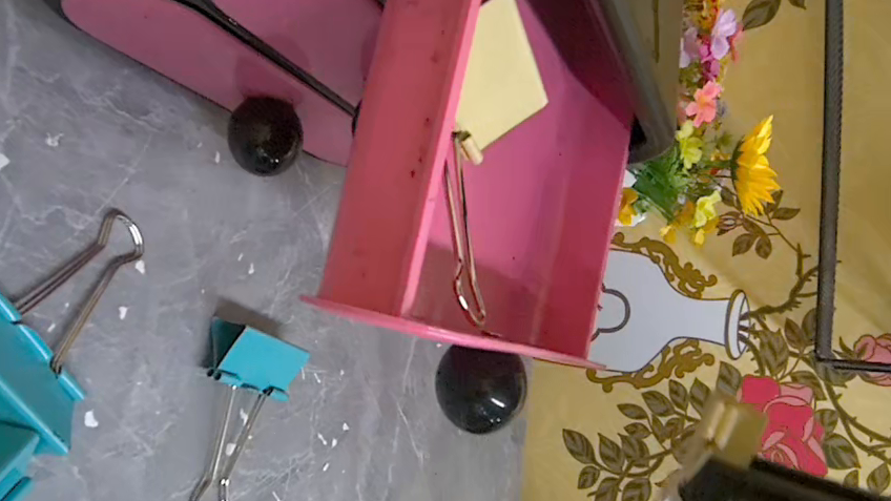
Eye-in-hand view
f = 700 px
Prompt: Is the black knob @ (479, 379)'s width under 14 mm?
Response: Nope.

